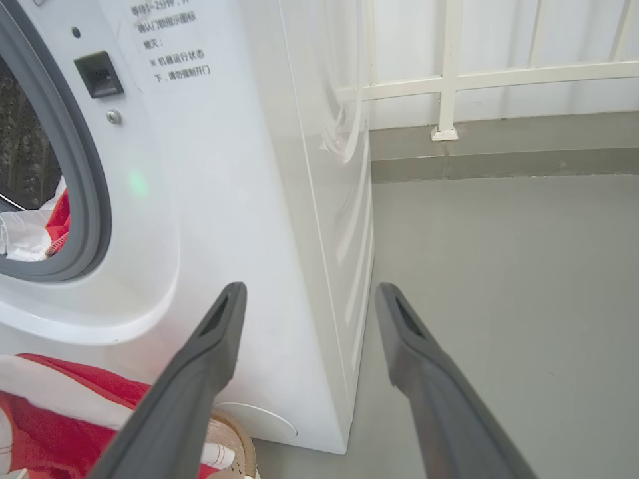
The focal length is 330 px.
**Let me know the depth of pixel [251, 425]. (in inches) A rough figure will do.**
16

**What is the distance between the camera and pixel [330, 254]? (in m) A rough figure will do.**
0.30

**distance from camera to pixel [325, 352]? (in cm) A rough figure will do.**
29

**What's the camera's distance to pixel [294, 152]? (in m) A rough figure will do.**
0.21

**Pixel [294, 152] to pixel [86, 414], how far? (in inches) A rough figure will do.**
9

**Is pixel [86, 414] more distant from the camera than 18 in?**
nope

